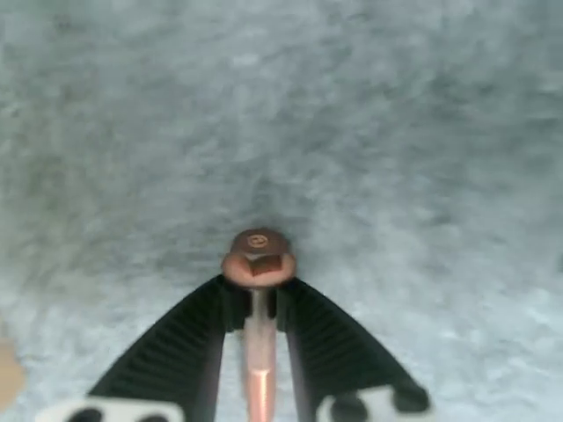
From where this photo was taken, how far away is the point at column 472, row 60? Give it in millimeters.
97
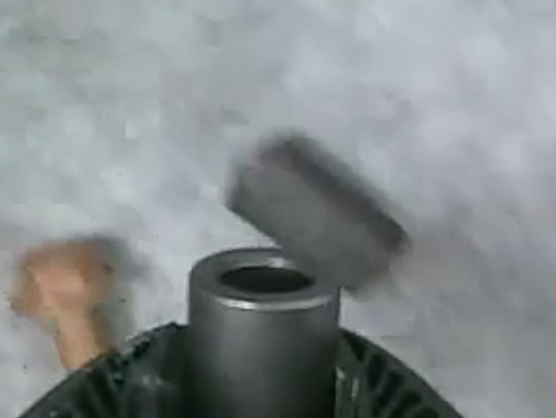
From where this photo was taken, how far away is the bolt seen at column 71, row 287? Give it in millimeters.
175
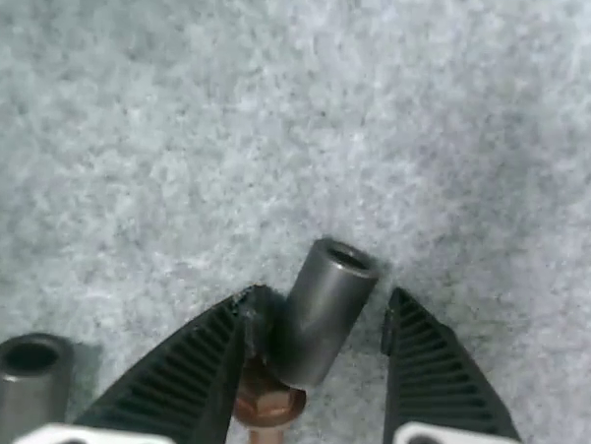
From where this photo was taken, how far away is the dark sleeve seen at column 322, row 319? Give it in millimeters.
105
